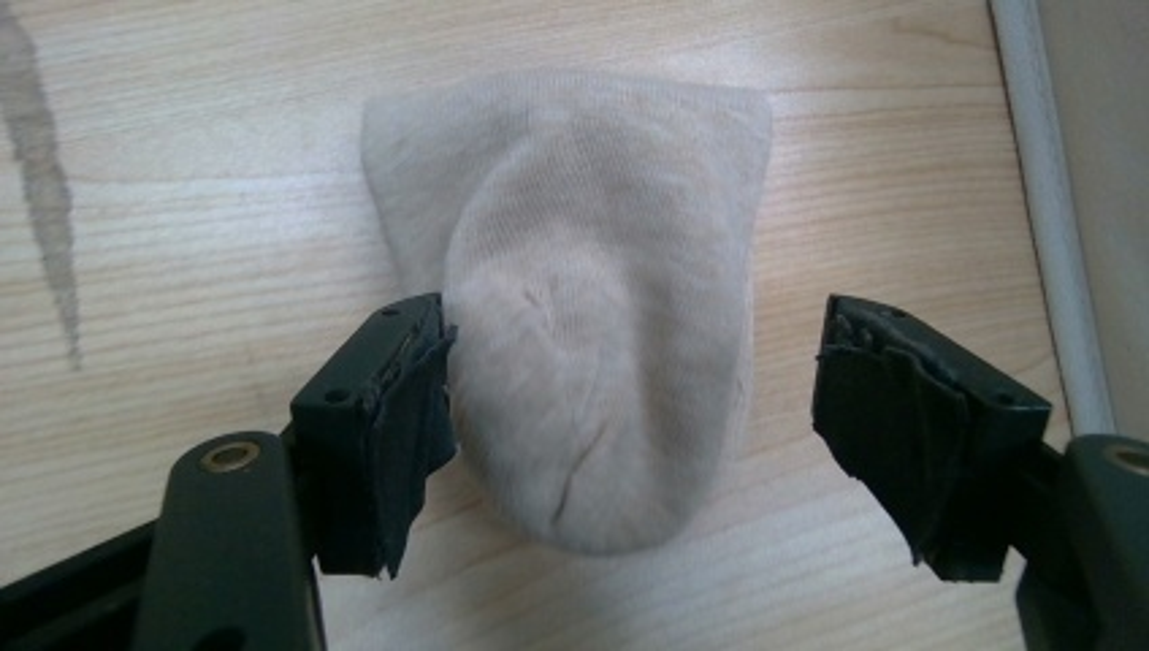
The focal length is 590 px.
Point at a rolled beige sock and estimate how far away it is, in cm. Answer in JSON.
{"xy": [597, 367], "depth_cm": 11.7}
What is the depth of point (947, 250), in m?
0.157
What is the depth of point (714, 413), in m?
0.113
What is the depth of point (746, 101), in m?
0.141
